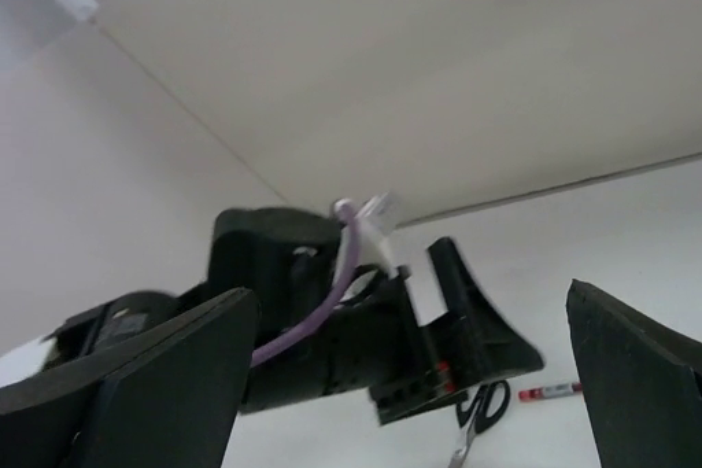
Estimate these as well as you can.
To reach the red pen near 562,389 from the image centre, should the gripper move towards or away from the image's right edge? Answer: towards
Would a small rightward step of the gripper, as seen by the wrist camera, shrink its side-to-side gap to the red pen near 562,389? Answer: yes
